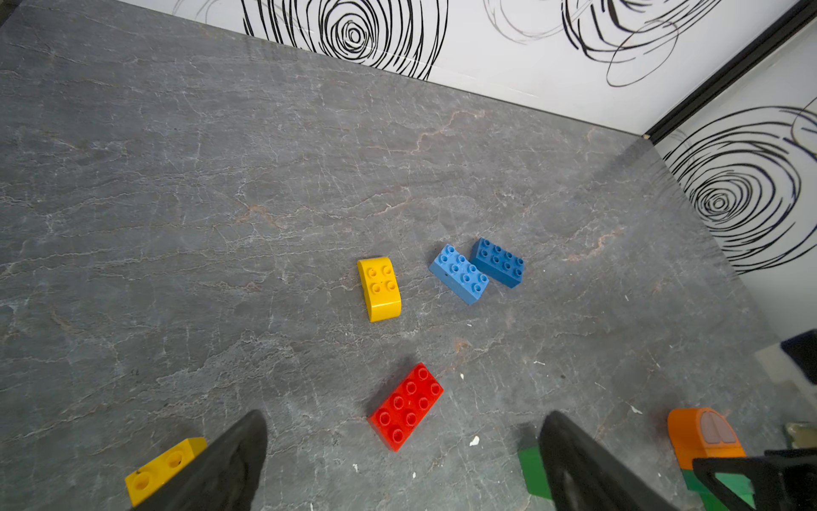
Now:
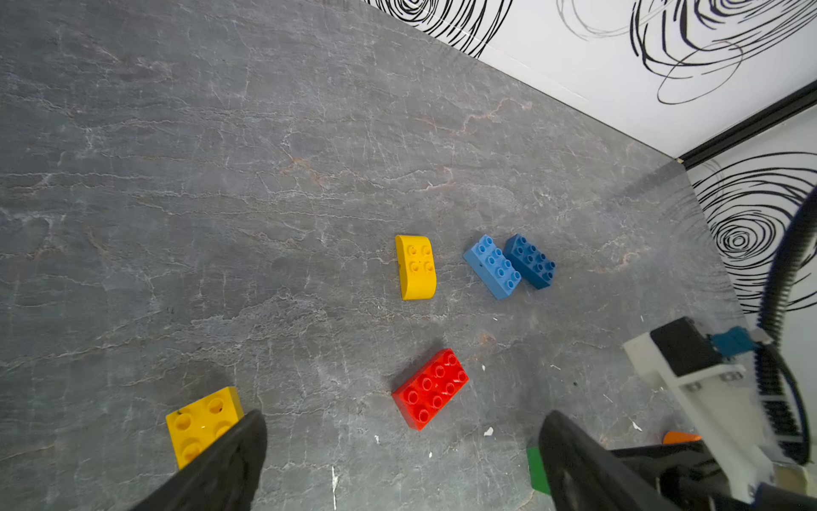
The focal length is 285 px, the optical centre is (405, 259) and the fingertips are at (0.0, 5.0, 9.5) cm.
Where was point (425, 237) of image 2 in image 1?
[386, 257]
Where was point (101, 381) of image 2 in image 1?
[67, 454]
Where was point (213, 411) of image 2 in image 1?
[171, 466]
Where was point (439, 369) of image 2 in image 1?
[410, 385]
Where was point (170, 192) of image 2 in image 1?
[130, 259]
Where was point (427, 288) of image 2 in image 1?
[392, 307]
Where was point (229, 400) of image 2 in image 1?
[189, 451]
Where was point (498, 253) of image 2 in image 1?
[461, 259]
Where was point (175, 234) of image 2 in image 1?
[136, 298]
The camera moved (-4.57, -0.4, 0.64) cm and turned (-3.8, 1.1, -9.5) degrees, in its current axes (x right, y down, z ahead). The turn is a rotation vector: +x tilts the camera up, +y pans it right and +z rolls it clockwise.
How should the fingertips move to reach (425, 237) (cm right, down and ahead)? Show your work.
Same point in image 1: (386, 257)
Lens distortion: small
Without the rotation = (386, 257) rotated by (3.8, -1.1, 9.5) degrees = (383, 235)
Parallax in x = 383 - 425 = -42 px
Pixels from centre = 383 - 405 = -22 px
Depth = (focal length * move right - pixels from centre * move ahead) / parallax = (285 * (-4.57) - (-22) * 0.64) / (-42) = (-1302.45 - (-14.08)) / (-42) = -1288.37 / (-42) = 30.7 cm
Right of the camera ~ 2.2 cm
Down from the camera ~ -2.1 cm
From the fingertips = (right, down, depth) - fingertips = (2.2, -2.1, 30.7) - (0.0, 5.0, 9.5) = (2.2, -7.1, 21.2) cm
Is that point where the fingertips would close? no
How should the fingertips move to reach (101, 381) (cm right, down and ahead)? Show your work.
Same point in image 1: (67, 454)
Lens distortion: small
Without the rotation = (67, 454) rotated by (3.8, -1.1, 9.5) degrees = (40, 375)
Parallax in x = 40 - 101 = -61 px
Pixels from centre = 40 - 405 = -365 px
Depth = (focal length * move right - pixels from centre * move ahead) / parallax = (285 * (-4.57) - (-365) * 0.64) / (-61) = (-1302.45 - (-233.6)) / (-61) = -1068.85 / (-61) = 17.5 cm
Right of the camera ~ -18.8 cm
Down from the camera ~ 7.0 cm
From the fingertips = (right, down, depth) - fingertips = (-18.8, 7.0, 17.5) - (0.0, 5.0, 9.5) = (-18.8, 2.0, 8.0) cm
Is that point where the fingertips would close? no
